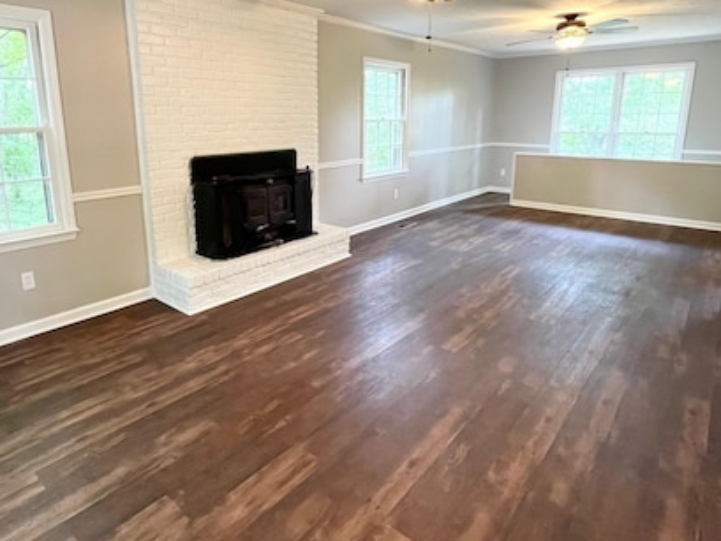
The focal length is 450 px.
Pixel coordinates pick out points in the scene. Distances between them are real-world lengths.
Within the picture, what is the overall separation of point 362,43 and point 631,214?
4501 millimetres

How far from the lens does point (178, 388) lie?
2582 mm

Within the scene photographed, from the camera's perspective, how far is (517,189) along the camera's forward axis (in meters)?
7.47

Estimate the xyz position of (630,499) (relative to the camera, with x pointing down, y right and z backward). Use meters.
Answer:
(0.88, 1.05, -2.04)

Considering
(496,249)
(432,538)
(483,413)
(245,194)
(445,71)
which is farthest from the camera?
(445,71)

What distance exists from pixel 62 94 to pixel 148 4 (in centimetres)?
93

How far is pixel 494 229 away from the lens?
6.04 meters

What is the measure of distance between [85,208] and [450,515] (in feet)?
9.80

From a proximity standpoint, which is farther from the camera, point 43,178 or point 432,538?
point 43,178

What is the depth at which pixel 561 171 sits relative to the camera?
23.1 feet

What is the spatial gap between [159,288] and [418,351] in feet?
7.08

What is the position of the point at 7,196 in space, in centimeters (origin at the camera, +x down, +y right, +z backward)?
(-50, -234, -277)

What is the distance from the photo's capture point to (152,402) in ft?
8.06

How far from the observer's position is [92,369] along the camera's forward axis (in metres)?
2.72

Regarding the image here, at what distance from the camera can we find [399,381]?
2.74 metres

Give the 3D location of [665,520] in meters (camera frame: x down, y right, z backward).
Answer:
(0.91, 1.12, -1.95)

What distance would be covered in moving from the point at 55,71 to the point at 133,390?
213 centimetres

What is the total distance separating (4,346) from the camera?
2.90m

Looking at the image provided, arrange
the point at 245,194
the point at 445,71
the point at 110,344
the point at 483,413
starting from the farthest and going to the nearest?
1. the point at 445,71
2. the point at 245,194
3. the point at 110,344
4. the point at 483,413

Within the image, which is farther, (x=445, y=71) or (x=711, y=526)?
(x=445, y=71)

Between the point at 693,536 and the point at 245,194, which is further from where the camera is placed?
the point at 245,194

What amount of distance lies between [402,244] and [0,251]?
12.6 feet

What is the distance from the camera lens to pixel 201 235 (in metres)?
3.77
